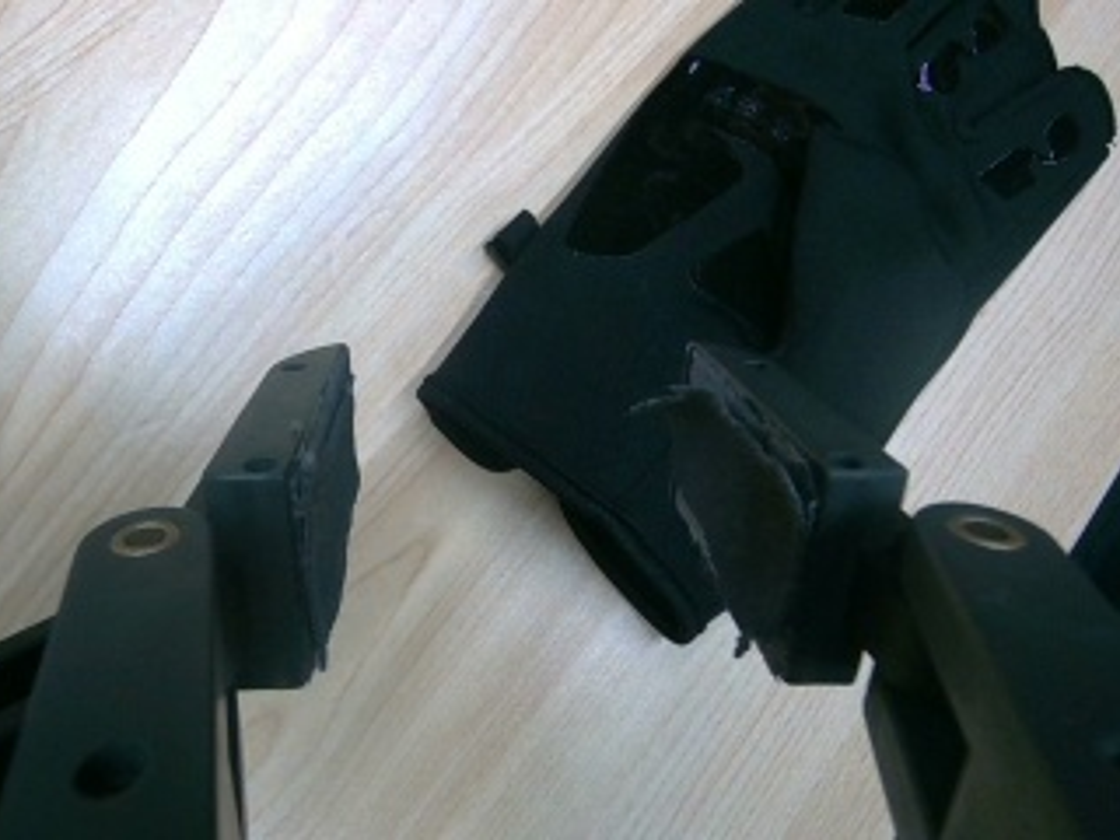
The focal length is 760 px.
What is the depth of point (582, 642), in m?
0.168
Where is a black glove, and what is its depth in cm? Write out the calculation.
Pixel: (827, 183)
Edges: (635, 120), (917, 386)
Span in the image = sqrt((917 - 635)^2 + (386 - 120)^2) = 388 px
Actual span ≈ 9.2 cm
Depth = focal length * actual span / span in the image = 760 * 9.2 / 388 = 18.0 cm
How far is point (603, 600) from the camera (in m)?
0.170
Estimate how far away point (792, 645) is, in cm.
8.3
